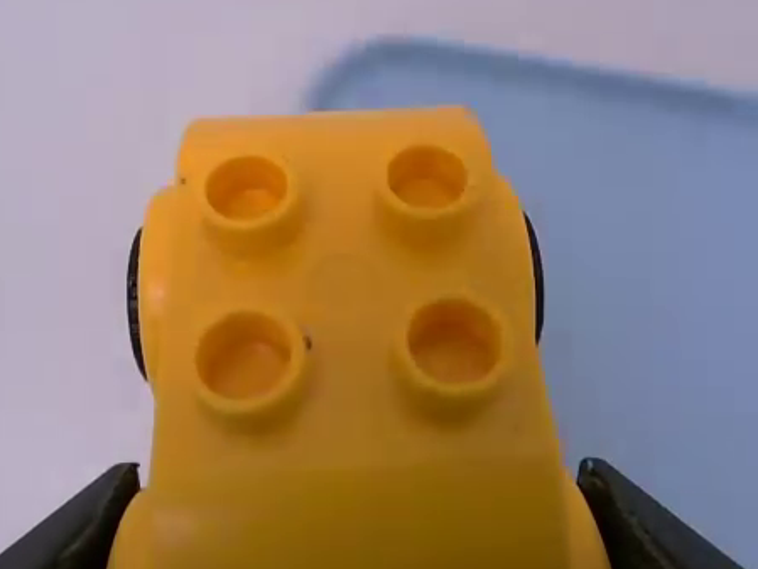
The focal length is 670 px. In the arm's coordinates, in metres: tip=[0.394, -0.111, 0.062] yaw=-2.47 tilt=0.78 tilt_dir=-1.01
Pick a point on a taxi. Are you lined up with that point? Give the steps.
Taxi: at (348, 385)
Where the gripper would land if lowered straight down: (363, 500)
Error right in the image: about -0.004 m
Error up in the image: about 0.012 m
Image right, in the arm's axes = (cos(yaw), sin(yaw)) = (cos(-2.47), sin(-2.47)) = (-0.783, -0.622)
Image up, in the arm's axes = (-sin(yaw), cos(yaw)) = (0.622, -0.783)
Move = error right * image right + error up * image up = -0.004 * (-0.783, -0.622) + 0.012 * (0.622, -0.783) = (0.011, -0.007) m
New position = tip + move = (0.394, -0.111) + (0.011, -0.007) = (0.405, -0.118) m
Distance to move = sqrt(0.011^2 + (-0.007)^2) = 0.013 m
Lined up (within 0.02 m)? 0.013 < 0.02, so yes
